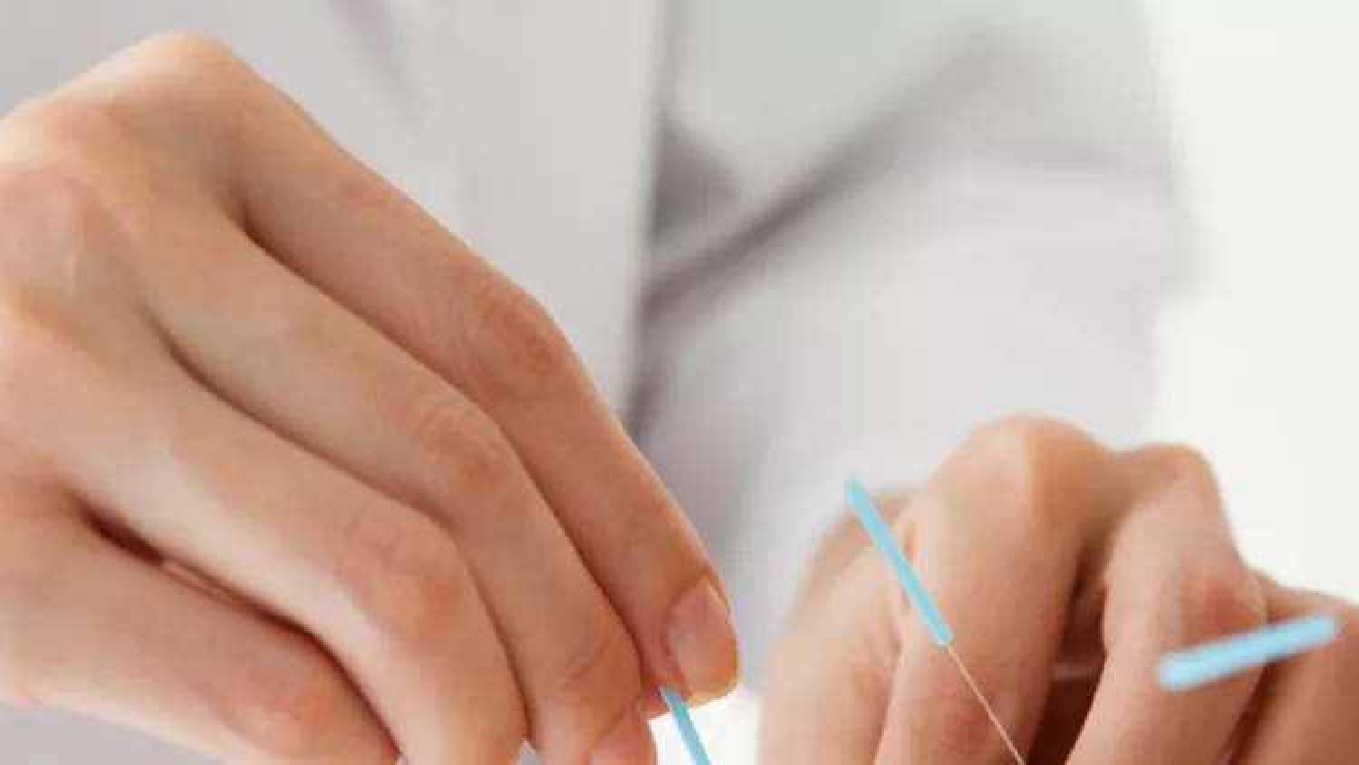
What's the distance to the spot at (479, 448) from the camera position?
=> roughly 8.8 in
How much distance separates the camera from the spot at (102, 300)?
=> roughly 8.7 in
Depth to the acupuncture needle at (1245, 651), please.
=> roughly 9.0 in
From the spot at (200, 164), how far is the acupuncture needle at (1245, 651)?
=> roughly 5.2 in
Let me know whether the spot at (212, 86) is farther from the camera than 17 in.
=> nope
